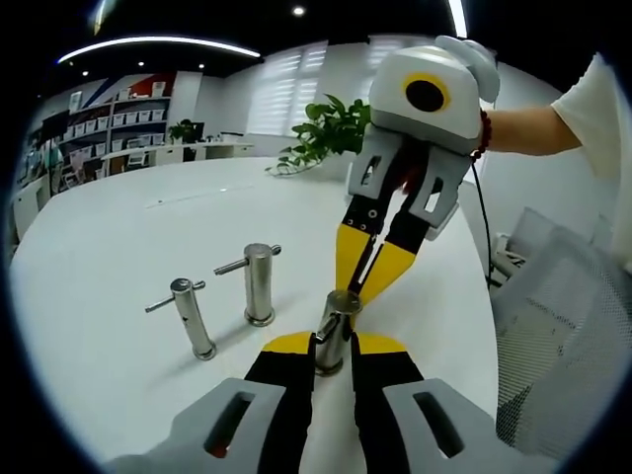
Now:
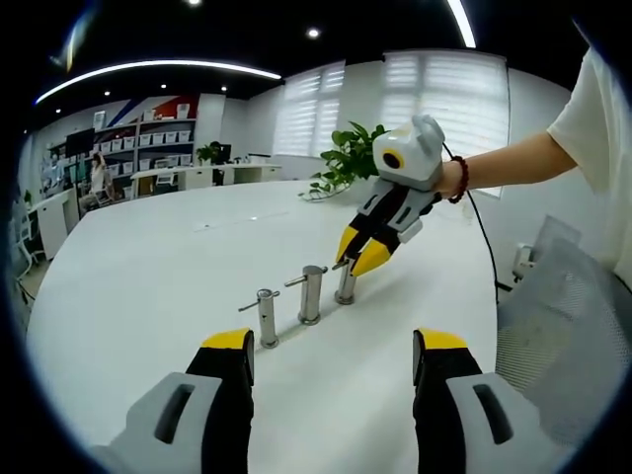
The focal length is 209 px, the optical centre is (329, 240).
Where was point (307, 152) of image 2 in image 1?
[281, 131]
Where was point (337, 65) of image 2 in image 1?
[319, 45]
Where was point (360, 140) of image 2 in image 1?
[336, 114]
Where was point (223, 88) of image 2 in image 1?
[201, 65]
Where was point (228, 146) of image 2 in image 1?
[201, 124]
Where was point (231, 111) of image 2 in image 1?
[207, 89]
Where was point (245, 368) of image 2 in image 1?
on the gripper
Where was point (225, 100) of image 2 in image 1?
[202, 78]
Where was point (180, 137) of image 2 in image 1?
[153, 116]
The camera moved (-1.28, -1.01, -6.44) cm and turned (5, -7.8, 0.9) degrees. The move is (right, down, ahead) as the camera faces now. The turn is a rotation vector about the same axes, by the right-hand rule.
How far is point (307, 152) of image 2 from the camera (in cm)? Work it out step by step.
In image 1: (281, 131)
Lens distortion: too large to triangulate
Depth by eye ~ 342.4 cm
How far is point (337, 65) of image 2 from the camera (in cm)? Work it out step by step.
In image 1: (319, 45)
Lens distortion: too large to triangulate
Depth by eye ~ 264.4 cm
